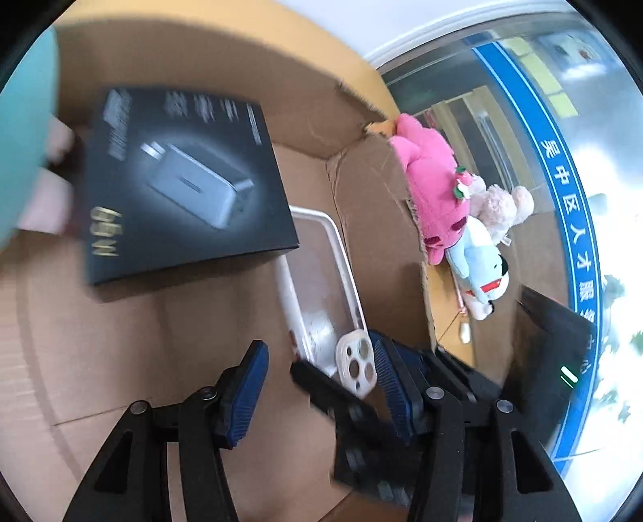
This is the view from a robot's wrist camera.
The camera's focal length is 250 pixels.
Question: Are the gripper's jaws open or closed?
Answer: They are open.

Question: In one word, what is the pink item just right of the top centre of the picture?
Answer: Plush

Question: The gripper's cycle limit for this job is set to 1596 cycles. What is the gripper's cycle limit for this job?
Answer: The cycle limit is 1596 cycles.

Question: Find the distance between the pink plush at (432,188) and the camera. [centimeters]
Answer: 29.6

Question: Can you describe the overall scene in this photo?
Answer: A wide-angle view looks down into an open cardboard box holding a black product box and a clear plastic container. Black gripper fingers with blue pads reach in from the bottom. Beside the box are some plush toys, and a blue banner with white Chinese characters runs along the right.

